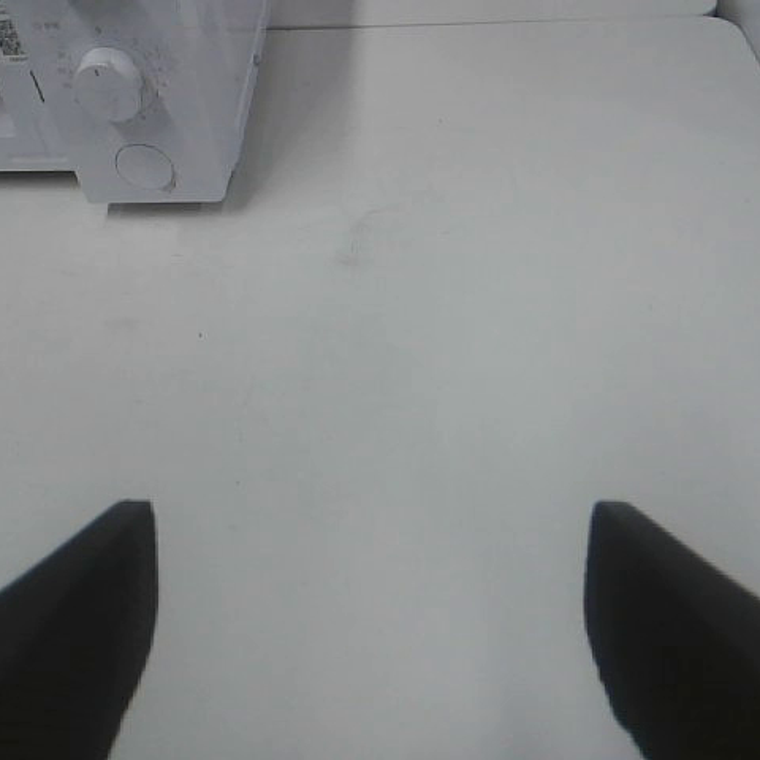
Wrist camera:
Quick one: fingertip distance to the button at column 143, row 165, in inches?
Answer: My estimate: 16.8in.
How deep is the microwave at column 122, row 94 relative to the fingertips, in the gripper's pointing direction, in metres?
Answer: Roughly 0.361m ahead of the tips.
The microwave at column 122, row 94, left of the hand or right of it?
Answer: It's left for the microwave at column 122, row 94.
